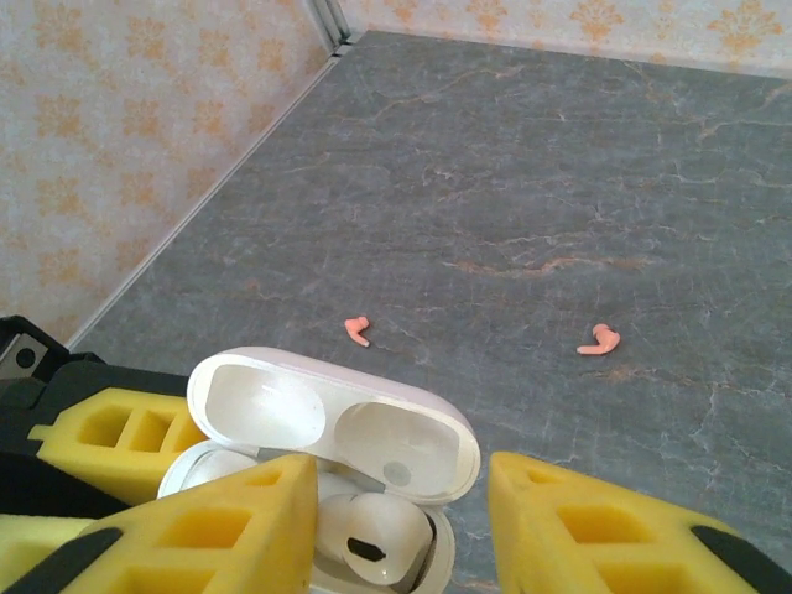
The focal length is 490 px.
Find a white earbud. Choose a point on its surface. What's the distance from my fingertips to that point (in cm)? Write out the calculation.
Where the fingertips would meet: at (402, 474), depth ≈ 9.3 cm
White earbud: at (378, 532), depth ≈ 8.9 cm
Forward = object depth − fingertip depth = 8.9 − 9.3 = -0.4 cm
Right of the fingertips ≈ -0.5 cm
Down from the fingertips ≈ 0.9 cm
Straight-line distance = √(forward² + right² + down²) = √((-0.4)² + (-0.5)² + 0.9²) = 1.1 cm
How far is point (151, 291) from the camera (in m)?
0.589
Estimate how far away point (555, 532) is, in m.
0.062
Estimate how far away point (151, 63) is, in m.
0.614
